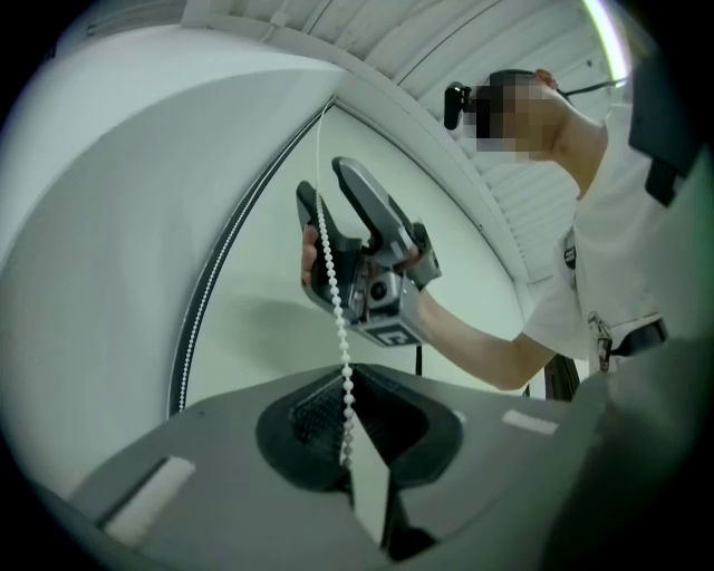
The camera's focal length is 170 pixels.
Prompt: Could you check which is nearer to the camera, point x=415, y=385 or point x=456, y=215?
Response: point x=415, y=385

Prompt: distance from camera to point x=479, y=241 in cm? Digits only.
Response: 121.6

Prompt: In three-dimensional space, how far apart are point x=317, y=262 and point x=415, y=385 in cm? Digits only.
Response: 11.4

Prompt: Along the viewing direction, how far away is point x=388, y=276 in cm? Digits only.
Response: 14.1

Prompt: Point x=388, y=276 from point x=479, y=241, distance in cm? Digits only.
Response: 153.9

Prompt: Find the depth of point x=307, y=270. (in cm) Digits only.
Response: 13.8

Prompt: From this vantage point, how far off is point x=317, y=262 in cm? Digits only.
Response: 14.1

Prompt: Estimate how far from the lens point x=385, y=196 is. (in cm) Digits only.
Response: 13.3

